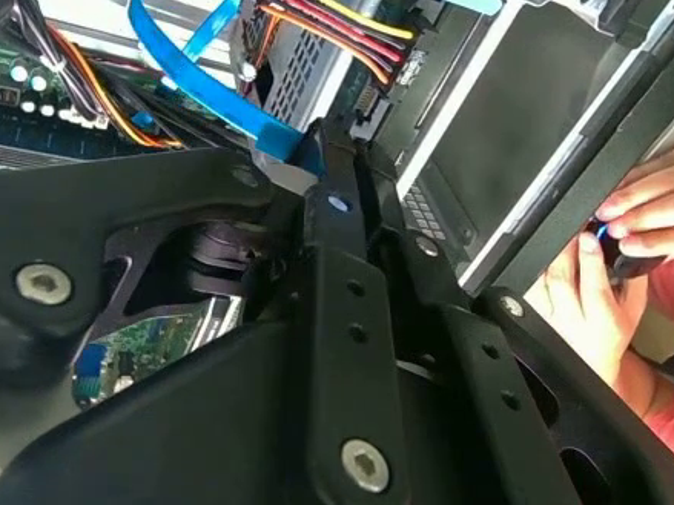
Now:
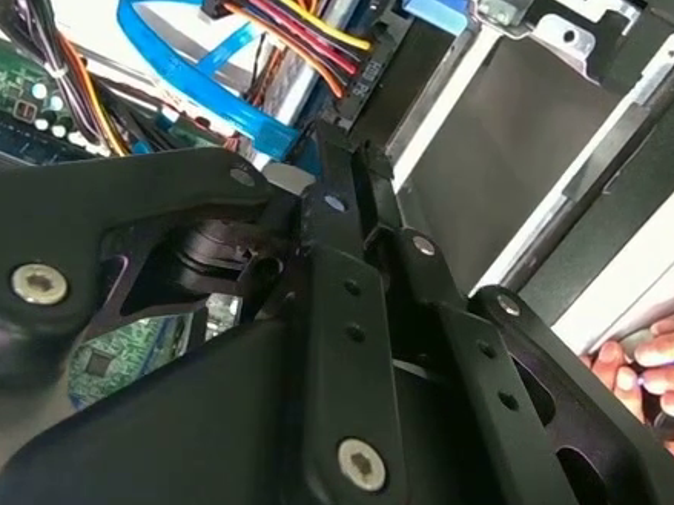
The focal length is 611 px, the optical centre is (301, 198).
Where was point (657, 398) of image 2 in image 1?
[617, 242]
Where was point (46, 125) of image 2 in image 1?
[33, 106]
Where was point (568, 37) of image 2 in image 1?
out of view
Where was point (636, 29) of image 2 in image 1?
out of view
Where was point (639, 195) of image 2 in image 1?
[646, 128]
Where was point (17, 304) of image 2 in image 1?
on the gripper
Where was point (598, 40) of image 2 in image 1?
out of view
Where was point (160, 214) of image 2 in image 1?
on the gripper
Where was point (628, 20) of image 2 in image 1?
out of view
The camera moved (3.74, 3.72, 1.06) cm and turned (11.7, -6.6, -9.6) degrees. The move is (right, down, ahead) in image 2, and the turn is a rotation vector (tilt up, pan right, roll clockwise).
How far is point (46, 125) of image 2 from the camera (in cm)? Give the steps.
Same point in image 1: (33, 106)
Lens distortion: small
With the camera's turn undone = (33, 106) rotated by (-11.7, 6.6, 9.6) degrees = (124, 197)
Parallax in x = 124 - 46 = 78 px
Pixels from centre = 124 - 301 = -177 px
Depth = (focal length · move right - pixels from centre · move ahead) / parallax = (611 · 3.74 - (-177) · 1.06) / 78 = (2285.14 - (-187.62)) / 78 = 2472.76 / 78 = 31.7 cm
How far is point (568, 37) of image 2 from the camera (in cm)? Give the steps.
Same point in image 1: out of view, so can't triangulate
Depth ≈ 16.3 cm
